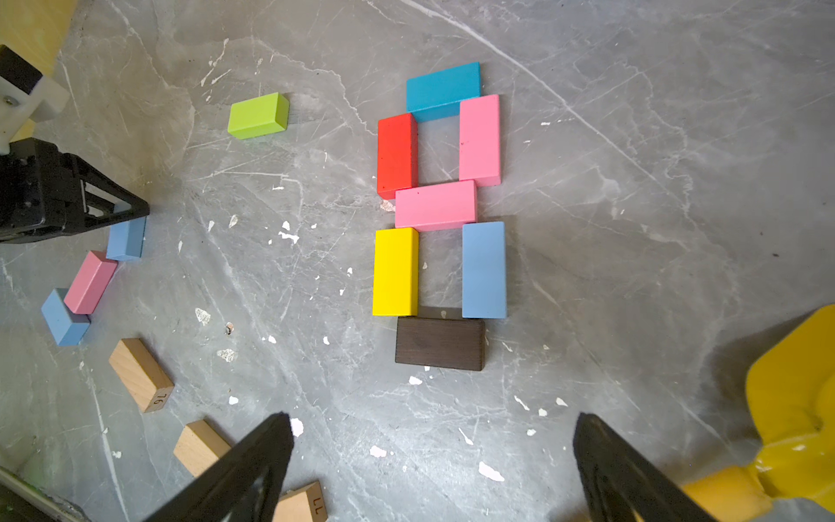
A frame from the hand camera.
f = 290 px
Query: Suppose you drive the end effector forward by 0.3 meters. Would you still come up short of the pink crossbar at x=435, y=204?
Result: No.
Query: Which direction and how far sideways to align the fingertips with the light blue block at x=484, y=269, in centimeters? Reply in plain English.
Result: With respect to the gripper tips, the lateral displacement of the light blue block at x=484, y=269 is 3.7 centimeters to the right.
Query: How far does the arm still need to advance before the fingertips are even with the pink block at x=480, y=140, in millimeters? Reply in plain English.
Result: The fingertips would draw level with the pink block at x=480, y=140 after a forward move of 163 millimeters.
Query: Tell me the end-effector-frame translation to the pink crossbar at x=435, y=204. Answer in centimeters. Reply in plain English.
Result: In the gripper frame, the offset from the fingertips to the pink crossbar at x=435, y=204 is 0.5 centimeters to the right, 2.8 centimeters up and 14.5 centimeters forward.
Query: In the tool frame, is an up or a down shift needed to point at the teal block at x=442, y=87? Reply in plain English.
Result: In gripper coordinates, the vertical direction toward the teal block at x=442, y=87 is up.
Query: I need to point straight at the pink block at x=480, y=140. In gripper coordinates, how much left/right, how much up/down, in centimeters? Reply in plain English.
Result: To center the pink block at x=480, y=140 on the tool axis, the gripper moves 3.7 centimeters to the right and 6.6 centimeters up.
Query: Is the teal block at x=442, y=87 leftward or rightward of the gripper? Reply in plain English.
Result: To bring the tool in line with the teal block at x=442, y=87, nudge it right.
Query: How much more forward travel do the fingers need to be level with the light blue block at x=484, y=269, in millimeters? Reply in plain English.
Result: Along where the gripper points, the separation between its tips and the light blue block at x=484, y=269 is 109 millimeters.
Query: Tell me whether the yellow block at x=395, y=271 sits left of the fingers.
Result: Yes.
